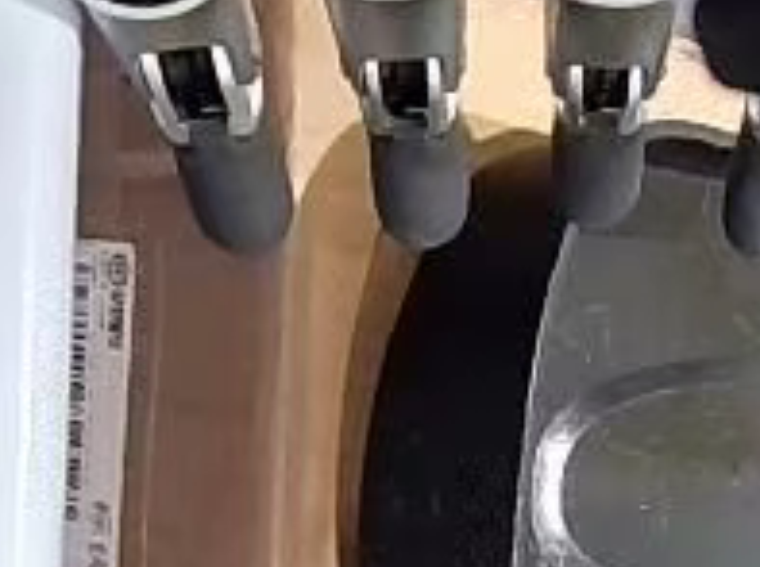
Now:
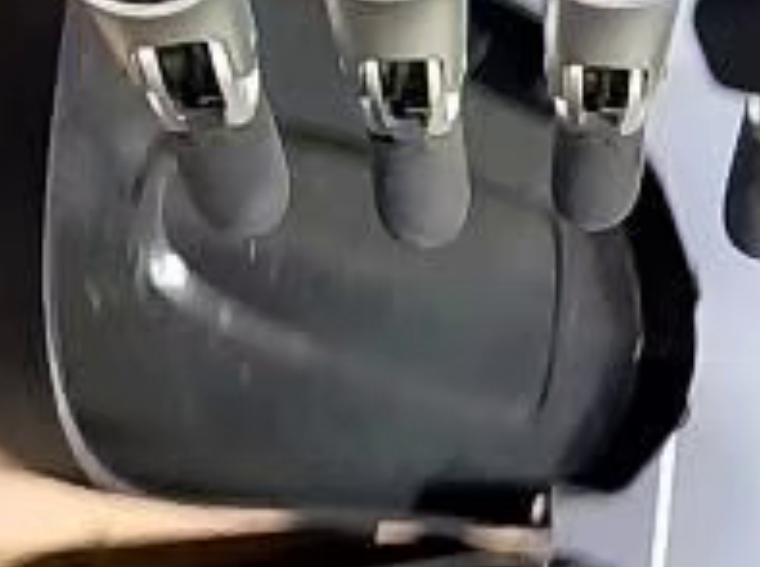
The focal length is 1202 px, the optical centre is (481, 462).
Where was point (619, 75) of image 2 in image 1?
on the gripper
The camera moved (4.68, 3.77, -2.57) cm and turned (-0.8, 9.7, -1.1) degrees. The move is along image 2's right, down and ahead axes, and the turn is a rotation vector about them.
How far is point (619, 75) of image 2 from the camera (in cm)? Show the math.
In image 1: it moves with the camera, so can't triangulate
Depth ≈ 15.8 cm
